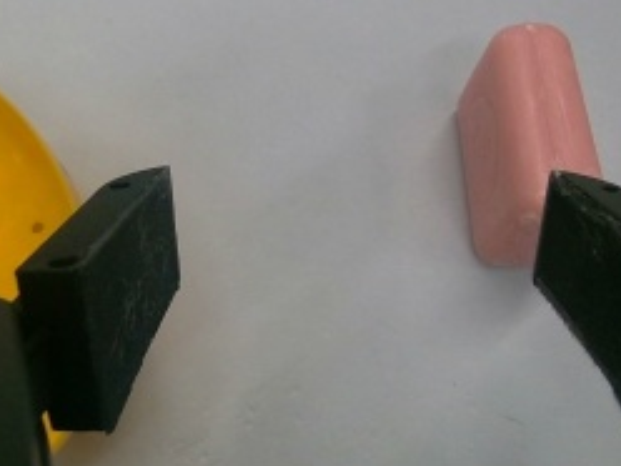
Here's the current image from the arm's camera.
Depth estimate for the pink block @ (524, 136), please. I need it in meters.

It's roughly 0.173 meters from the lens.

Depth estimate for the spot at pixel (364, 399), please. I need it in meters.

It's roughly 0.191 meters from the lens.

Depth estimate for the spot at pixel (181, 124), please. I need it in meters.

It's roughly 0.227 meters from the lens.

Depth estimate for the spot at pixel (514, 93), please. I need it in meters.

It's roughly 0.179 meters from the lens.

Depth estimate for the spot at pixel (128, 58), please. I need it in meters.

It's roughly 0.238 meters from the lens.

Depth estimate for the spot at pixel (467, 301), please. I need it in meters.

It's roughly 0.205 meters from the lens.

